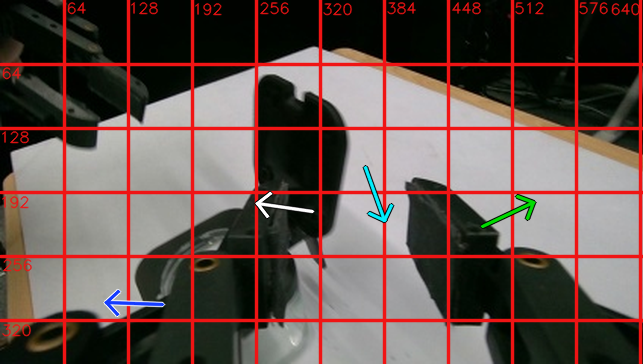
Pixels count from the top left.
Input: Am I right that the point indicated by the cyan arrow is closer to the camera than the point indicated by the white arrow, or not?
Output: no
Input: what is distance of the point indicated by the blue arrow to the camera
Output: Looking through the camera, the point indicated by the blue arrow is about 25.6 cm away.
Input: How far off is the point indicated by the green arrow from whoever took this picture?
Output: The camera's distance to the point indicated by the green arrow comes out to 30.2 cm.
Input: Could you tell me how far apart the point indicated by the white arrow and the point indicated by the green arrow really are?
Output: Measured point to point, the point indicated by the white arrow and the point indicated by the green arrow are 30.3 cm apart.
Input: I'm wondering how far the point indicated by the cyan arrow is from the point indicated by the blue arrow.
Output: The real-world distance between the point indicated by the blue arrow and the point indicated by the cyan arrow is approximately 23.6 cm.
